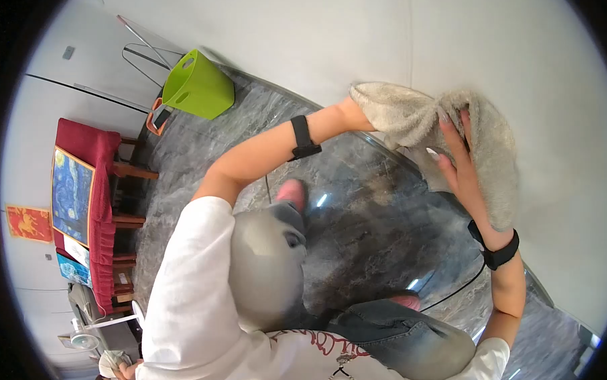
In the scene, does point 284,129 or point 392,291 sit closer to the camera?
point 284,129

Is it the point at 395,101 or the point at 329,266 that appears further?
the point at 329,266

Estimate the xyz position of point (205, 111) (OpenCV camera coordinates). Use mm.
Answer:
(-447, -357, 814)

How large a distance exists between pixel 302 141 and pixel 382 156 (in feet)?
1.217

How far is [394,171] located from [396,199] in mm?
83

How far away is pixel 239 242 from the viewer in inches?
8.04

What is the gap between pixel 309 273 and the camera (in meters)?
0.641

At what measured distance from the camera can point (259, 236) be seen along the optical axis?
213mm

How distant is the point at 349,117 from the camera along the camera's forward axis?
0.310 m

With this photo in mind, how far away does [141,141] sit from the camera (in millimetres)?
1320

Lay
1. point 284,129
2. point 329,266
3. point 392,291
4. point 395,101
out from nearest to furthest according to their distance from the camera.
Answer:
point 395,101, point 284,129, point 392,291, point 329,266

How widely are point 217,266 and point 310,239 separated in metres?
0.513

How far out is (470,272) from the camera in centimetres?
43.1

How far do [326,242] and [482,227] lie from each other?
487mm

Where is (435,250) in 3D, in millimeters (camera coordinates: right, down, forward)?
(380, 173, 492)

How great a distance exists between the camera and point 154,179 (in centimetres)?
117.4

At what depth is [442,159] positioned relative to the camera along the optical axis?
0.699 feet

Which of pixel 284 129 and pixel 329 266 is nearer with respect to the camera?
pixel 284 129

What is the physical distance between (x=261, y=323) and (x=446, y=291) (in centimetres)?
55.3

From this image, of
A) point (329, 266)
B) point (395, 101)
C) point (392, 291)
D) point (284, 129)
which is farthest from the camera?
point (329, 266)

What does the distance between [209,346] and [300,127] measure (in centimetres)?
29.7

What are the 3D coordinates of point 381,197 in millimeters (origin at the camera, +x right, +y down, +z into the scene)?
(228, 20, 577)

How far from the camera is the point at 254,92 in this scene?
2.725ft
